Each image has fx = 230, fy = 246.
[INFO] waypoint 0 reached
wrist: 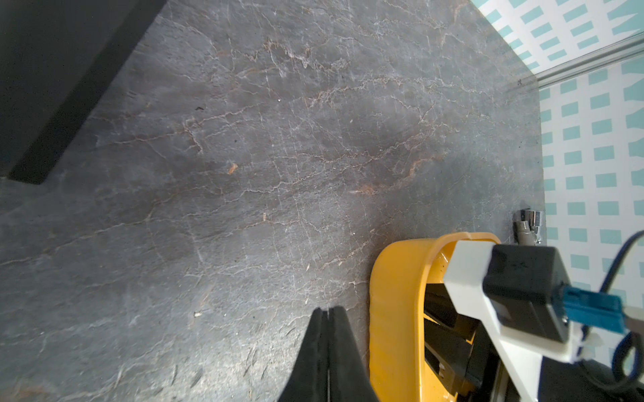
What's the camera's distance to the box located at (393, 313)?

18.6 centimetres

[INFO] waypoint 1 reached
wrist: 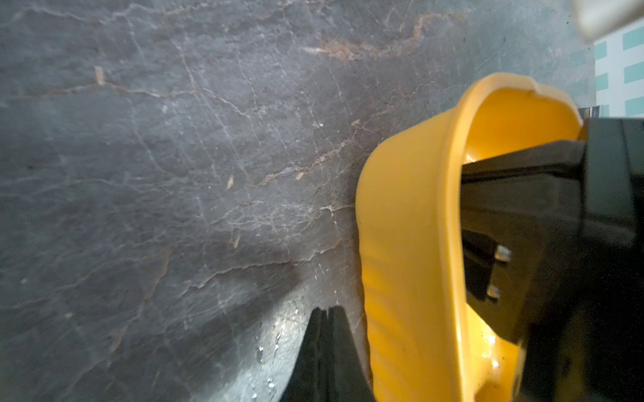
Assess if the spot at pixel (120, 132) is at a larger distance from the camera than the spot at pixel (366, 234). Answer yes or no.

no

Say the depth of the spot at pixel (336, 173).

12.7 centimetres

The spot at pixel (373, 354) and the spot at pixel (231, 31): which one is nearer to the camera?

the spot at pixel (231, 31)

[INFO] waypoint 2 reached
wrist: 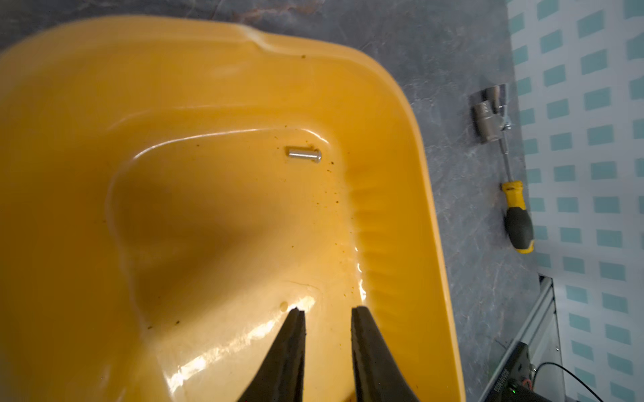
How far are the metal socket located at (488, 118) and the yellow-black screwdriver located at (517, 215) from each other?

15.2 centimetres

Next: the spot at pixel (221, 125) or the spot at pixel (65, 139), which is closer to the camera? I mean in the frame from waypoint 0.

the spot at pixel (65, 139)

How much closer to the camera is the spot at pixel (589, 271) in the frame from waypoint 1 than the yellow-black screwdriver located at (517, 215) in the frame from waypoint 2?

27.7 centimetres

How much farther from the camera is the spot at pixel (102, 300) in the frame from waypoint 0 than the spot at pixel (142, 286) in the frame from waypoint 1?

3.6 centimetres

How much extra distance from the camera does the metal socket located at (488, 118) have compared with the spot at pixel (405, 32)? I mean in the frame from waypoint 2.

6.8 centimetres

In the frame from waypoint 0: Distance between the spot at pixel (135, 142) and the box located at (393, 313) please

21.3 centimetres

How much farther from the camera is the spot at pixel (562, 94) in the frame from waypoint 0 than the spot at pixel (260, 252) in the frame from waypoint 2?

46.3 centimetres

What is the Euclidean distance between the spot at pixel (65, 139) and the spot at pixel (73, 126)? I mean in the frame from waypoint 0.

0.7 centimetres

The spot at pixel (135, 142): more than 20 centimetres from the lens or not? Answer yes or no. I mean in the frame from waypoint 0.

no

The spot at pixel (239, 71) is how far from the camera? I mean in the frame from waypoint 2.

9.1 centimetres

